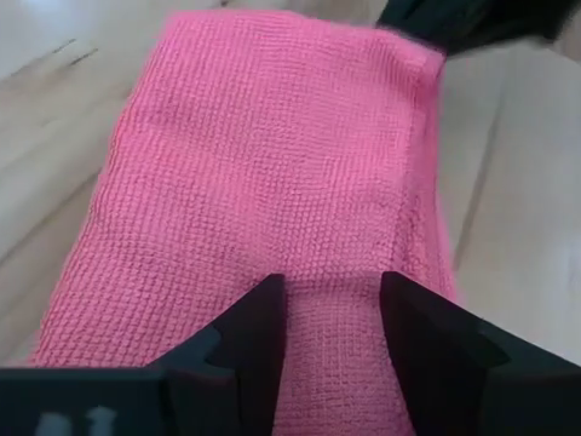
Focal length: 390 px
[request] Tell me how far into the scene the spot at 350,122 sits, measured from the camera.
A) 23.2 cm
B) 13.2 cm
C) 72.1 cm
D) 40.9 cm
[reply] B
[request] Find out if the spot at 269,230 is farther than 8 cm from the camera
A) Yes
B) No
[reply] A
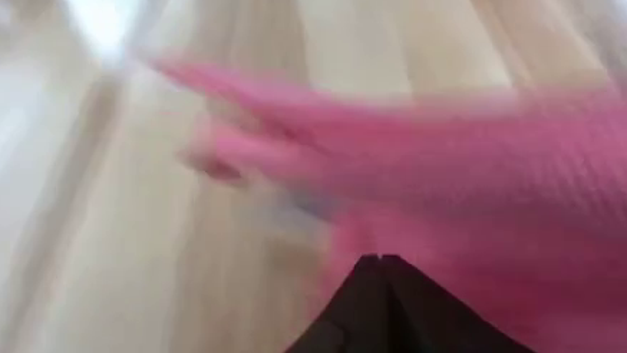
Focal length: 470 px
[request] Tell me how far into the scene the spot at 23,309 sits, measured from the camera.
A) 22.6 cm
B) 14.8 cm
[reply] B
[request] Find out if the spot at 382,93 is farther than 40 cm from the camera
A) No
B) Yes
[reply] A
